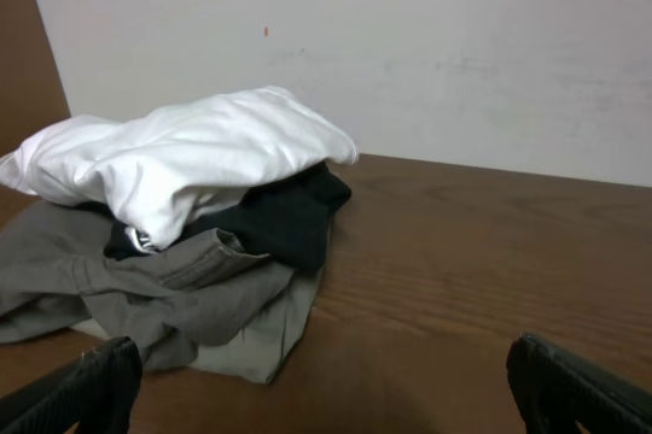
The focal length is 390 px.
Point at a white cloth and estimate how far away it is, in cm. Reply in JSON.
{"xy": [169, 166], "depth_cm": 25.5}
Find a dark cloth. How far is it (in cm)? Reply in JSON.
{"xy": [281, 215], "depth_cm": 29.4}
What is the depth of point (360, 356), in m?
0.30
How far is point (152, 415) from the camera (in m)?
0.25
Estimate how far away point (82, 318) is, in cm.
28.7
